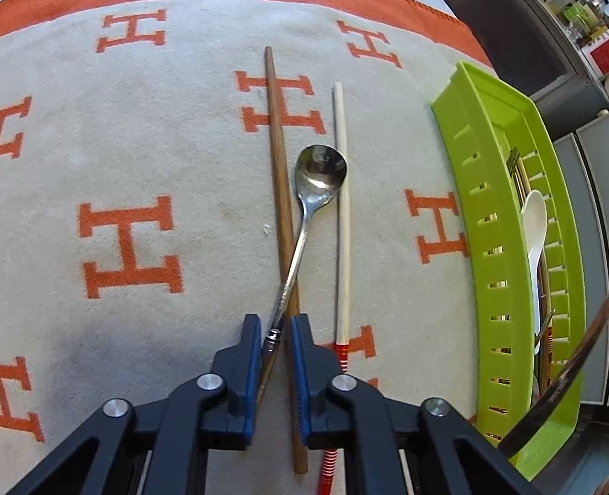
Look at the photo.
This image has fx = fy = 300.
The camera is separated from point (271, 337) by 0.13 meters.
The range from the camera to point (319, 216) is 0.15 meters.
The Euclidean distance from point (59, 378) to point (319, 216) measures 0.15 meters.
